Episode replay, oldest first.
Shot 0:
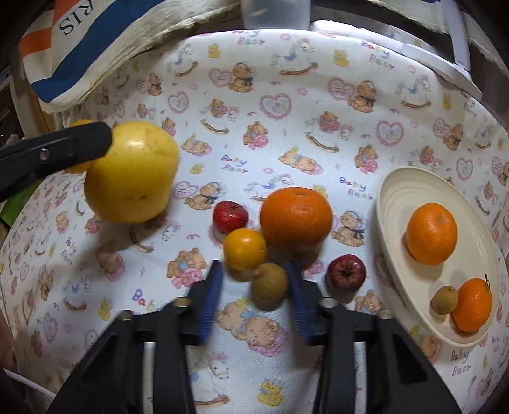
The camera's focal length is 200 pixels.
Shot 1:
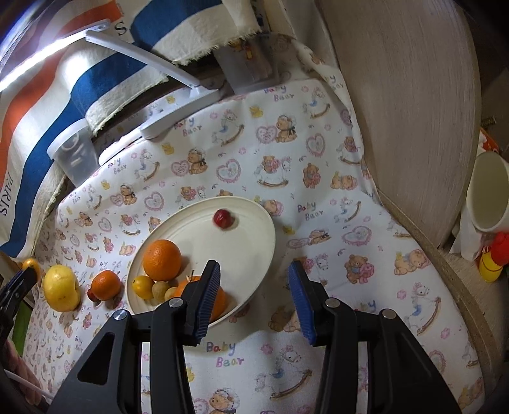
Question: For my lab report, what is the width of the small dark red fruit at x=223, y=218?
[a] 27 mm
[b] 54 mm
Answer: a

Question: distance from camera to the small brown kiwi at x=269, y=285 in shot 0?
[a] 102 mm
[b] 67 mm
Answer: a

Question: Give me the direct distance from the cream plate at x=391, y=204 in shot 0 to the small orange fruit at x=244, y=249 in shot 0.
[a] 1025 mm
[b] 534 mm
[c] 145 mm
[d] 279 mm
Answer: c

